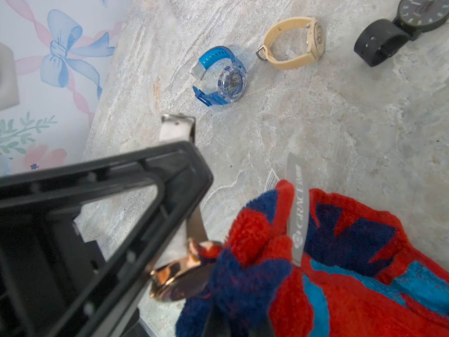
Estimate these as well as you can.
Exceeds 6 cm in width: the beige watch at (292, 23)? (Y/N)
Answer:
Y.
